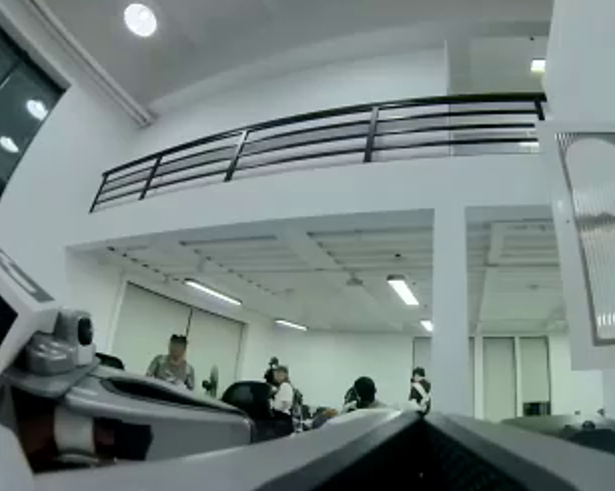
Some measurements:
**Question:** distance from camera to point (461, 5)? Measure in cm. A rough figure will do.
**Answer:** That's 261 cm.

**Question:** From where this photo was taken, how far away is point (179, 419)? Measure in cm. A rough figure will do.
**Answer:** Maybe 14 cm.

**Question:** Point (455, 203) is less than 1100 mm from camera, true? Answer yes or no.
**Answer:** no

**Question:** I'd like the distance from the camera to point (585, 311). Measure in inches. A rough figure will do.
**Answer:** Looks like 16 in.

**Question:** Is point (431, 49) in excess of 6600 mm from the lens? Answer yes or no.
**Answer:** no

